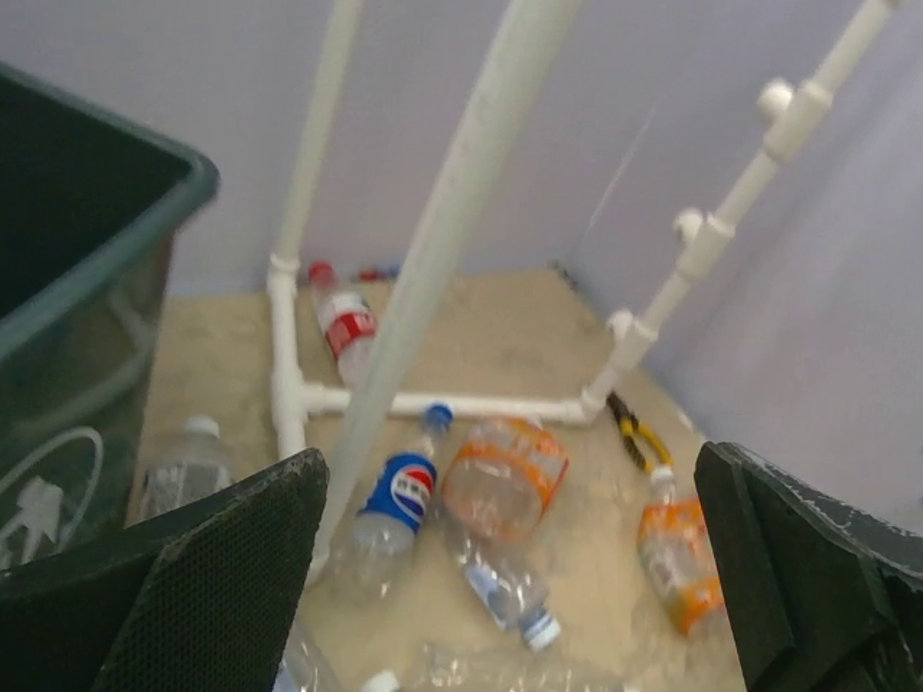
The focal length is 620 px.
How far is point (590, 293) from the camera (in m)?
1.116
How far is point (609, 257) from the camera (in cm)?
107.6
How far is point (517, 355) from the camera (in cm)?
87.6
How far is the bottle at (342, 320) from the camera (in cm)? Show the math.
Actual size ~ 5.6 cm
Endpoints: (321, 330), (369, 309)
Apparent size = sqrt((369 - 321)**2 + (330 - 309)**2) = 52 px
Depth = focal length * actual size / apparent size = 620 * 5.6 / 52 = 66.8 cm
